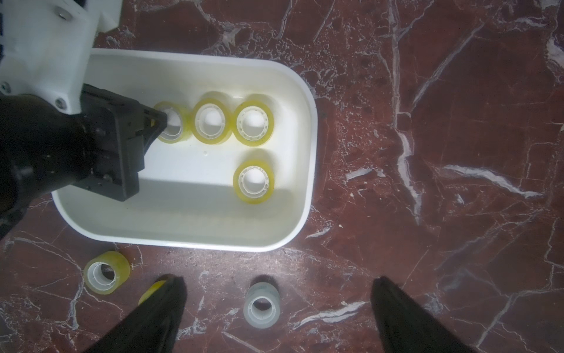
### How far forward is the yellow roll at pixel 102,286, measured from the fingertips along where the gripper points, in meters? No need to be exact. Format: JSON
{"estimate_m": 0.10}

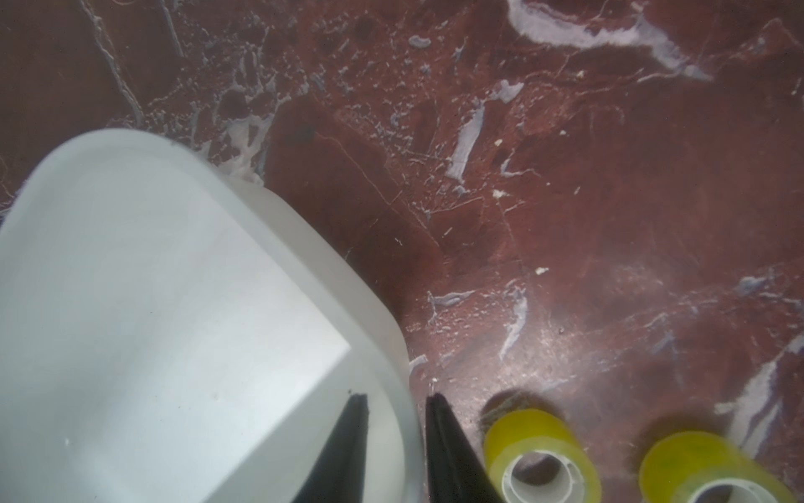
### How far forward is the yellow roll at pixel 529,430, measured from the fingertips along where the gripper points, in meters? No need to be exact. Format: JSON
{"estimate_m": 0.02}

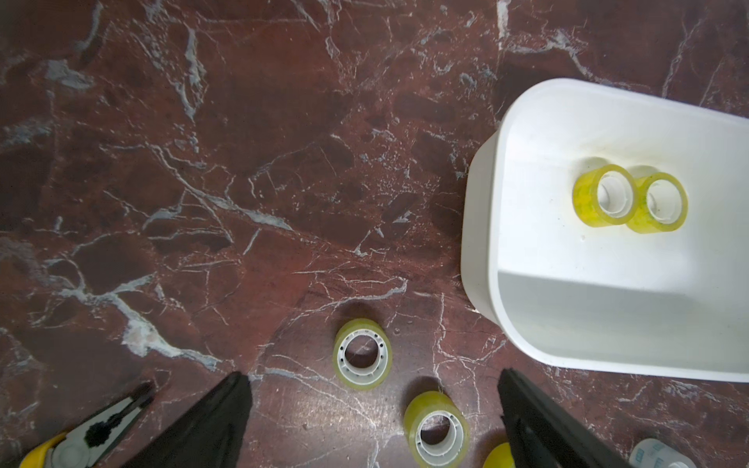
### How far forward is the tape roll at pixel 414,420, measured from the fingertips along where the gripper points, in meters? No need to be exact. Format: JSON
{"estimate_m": 0.05}

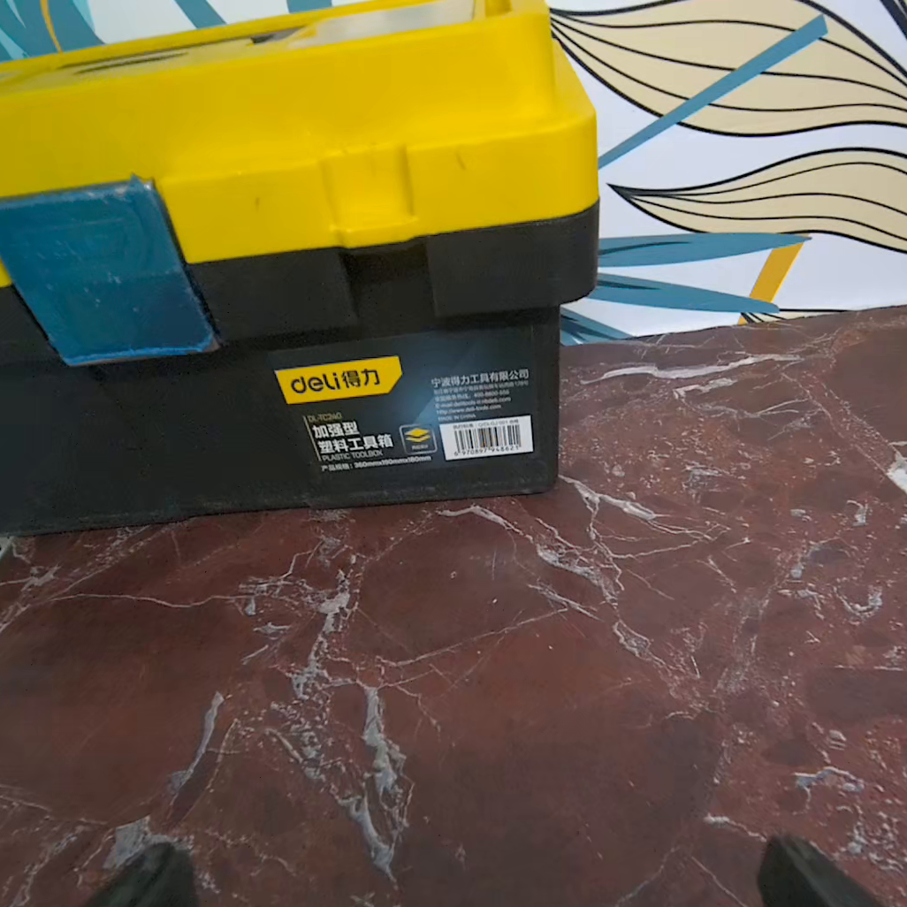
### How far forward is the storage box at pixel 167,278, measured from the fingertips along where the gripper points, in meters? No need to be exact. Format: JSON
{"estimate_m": 0.17}

